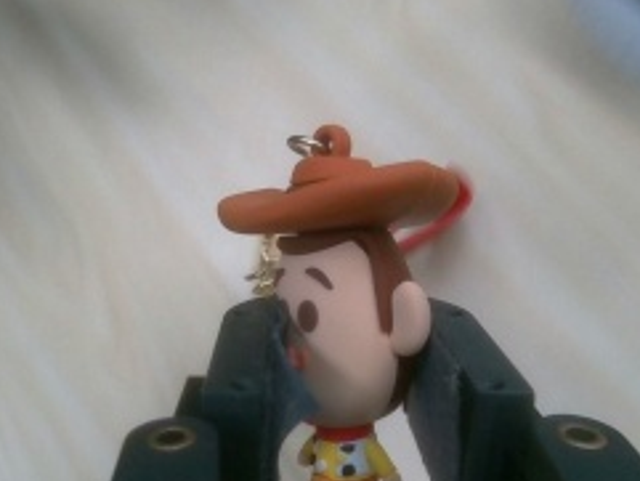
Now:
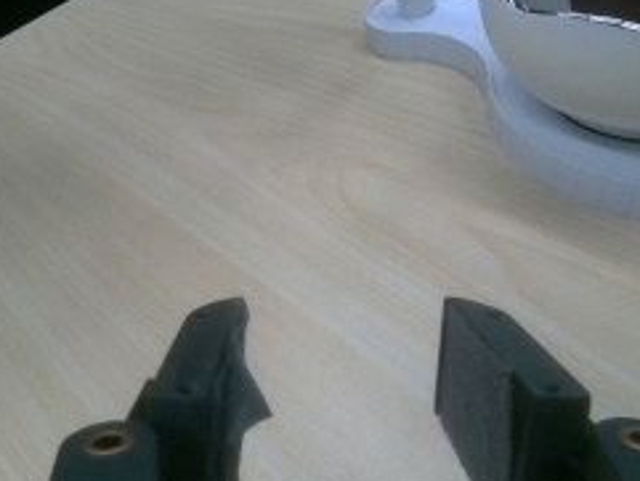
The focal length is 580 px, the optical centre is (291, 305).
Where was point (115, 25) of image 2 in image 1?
out of view
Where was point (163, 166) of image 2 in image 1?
out of view
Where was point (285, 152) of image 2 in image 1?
out of view
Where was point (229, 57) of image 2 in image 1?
out of view
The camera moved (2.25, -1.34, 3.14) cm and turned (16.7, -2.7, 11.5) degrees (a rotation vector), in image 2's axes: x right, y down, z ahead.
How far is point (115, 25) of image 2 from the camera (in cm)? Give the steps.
Same point in image 1: out of view, so can't triangulate
Depth ≈ 43.2 cm
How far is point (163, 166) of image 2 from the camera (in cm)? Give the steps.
Same point in image 1: out of view, so can't triangulate
Depth ≈ 30.0 cm
